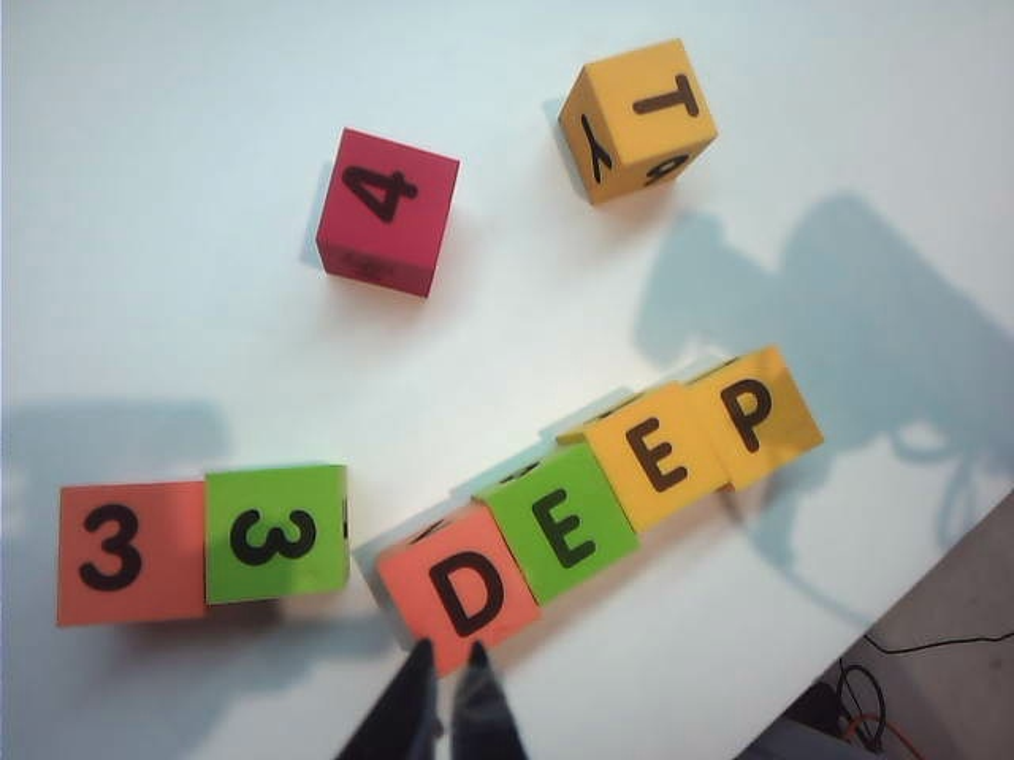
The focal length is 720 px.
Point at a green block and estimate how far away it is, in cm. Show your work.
Location: (276, 529)
Opposite edges: (272, 469), (278, 596)
Size in the image = √((278 - 272)² + (596 - 469)²) = 127 px
Physical size ≈ 4.8 cm
Depth = focal length · physical size / size in the image = 720 · 4.8 / 127 = 27.2 cm
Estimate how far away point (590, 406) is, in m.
0.361
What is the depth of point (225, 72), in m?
0.348
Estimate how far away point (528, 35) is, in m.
0.380
